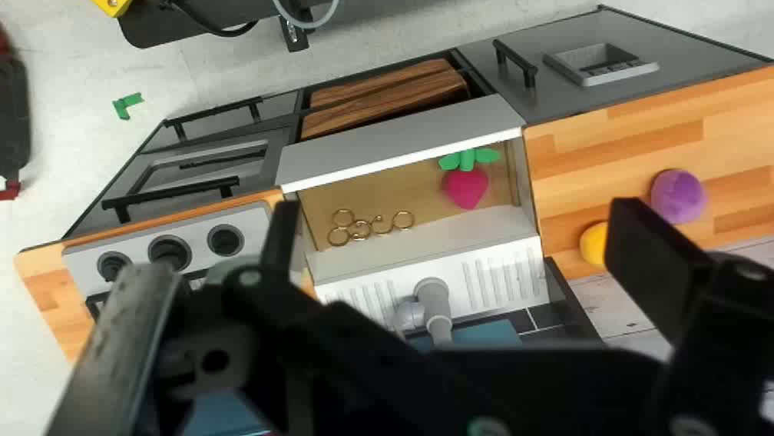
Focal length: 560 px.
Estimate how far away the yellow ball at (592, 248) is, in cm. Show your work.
Physical size ≈ 5.5 cm
Edges: (591, 263), (594, 224)
Size in the image = √((594 - 591)² + (263 - 224)²) = 39 px
Distance from the camera = focal length · physical size / size in the image = 560 · 5.5 / 39 = 79.0 cm
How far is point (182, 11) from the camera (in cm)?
64.5
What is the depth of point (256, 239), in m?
0.779
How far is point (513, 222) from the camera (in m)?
0.824
